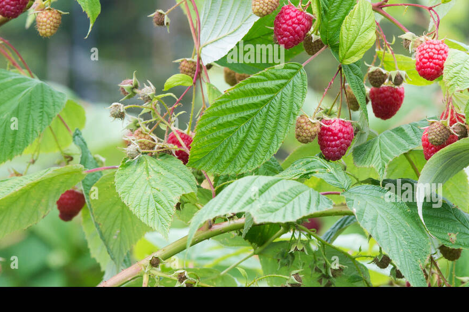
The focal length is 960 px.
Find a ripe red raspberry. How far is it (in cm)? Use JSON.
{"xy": [335, 138], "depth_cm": 48.9}
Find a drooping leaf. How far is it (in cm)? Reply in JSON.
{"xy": [262, 202], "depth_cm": 43.7}
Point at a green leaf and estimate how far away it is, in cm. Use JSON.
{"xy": [8, 205], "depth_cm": 51.9}
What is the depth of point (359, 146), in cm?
51.2
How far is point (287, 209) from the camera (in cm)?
43.6
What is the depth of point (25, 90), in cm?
54.9
